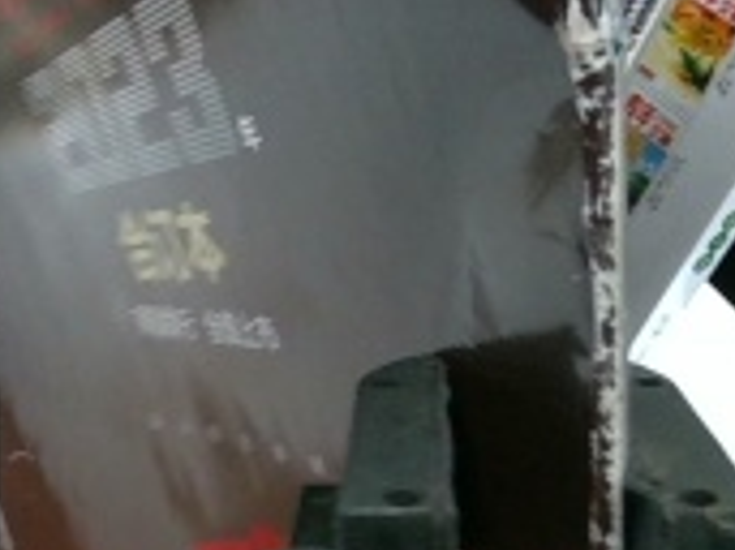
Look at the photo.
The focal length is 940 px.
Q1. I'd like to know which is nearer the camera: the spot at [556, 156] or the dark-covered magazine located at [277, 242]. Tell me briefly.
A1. The spot at [556, 156] is closest.

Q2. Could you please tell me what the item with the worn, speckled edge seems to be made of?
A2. It seems to be made of glossy printed paper or card.

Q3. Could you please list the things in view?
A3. Dark glossy printed item, dark gripper jaws, colourful printed sheet

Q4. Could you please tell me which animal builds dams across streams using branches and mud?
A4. Beavers build dams across streams using branches and mud.

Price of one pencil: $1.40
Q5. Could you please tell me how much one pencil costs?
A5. One pencil costs $1.40.

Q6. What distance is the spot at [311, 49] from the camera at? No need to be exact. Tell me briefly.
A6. Roughly 106 millimetres from the viewpoint.

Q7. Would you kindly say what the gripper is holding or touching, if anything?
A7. It seems to have a dark, glossy printed item with a worn edge between or close to its jaws.

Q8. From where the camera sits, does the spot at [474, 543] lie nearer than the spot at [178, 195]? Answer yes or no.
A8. yes

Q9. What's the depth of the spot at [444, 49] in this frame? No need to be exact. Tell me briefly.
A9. The spot at [444, 49] sits about 87 millimetres away.

